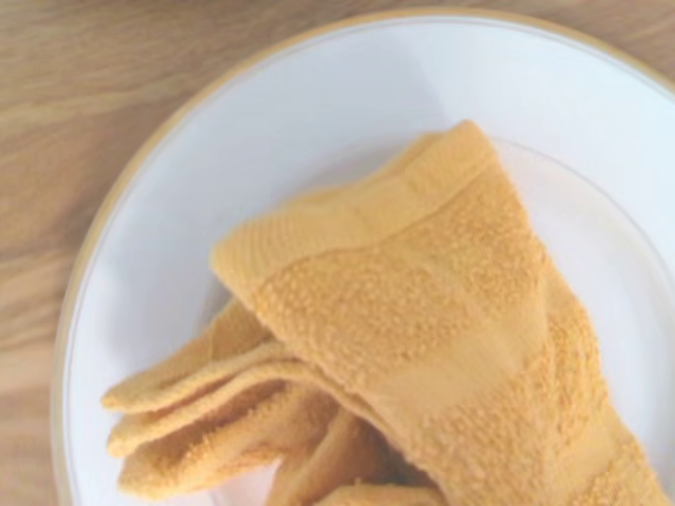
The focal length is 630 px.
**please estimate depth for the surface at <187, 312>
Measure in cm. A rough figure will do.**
23

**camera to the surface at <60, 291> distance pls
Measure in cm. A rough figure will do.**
24

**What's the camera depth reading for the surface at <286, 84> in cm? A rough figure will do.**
23

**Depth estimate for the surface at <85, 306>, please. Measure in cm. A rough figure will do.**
23

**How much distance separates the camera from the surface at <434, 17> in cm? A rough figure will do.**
23

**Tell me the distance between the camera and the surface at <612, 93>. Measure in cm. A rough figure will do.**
23

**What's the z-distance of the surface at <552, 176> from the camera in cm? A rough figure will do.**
24

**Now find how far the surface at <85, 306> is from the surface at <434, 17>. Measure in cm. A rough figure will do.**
16

